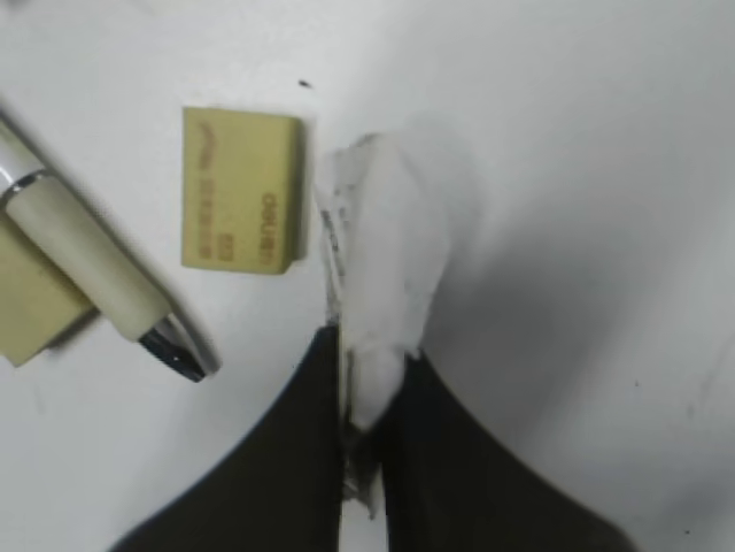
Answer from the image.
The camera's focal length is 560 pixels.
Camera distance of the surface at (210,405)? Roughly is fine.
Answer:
Roughly 0.13 meters.
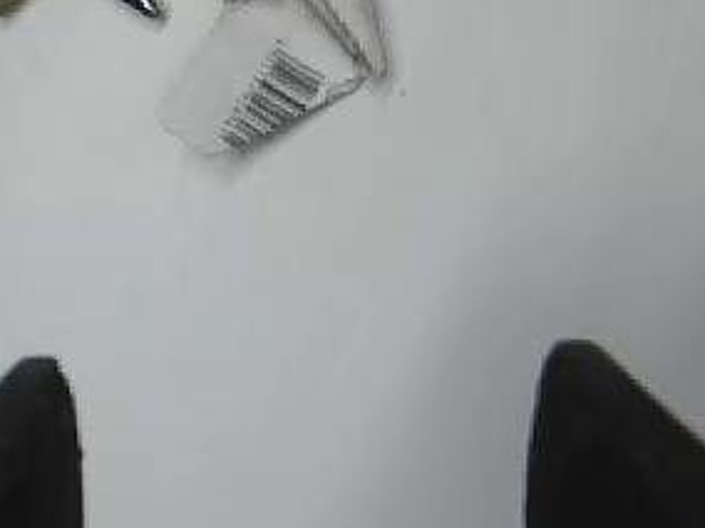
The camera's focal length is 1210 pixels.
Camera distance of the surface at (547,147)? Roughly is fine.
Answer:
Roughly 0.28 meters.
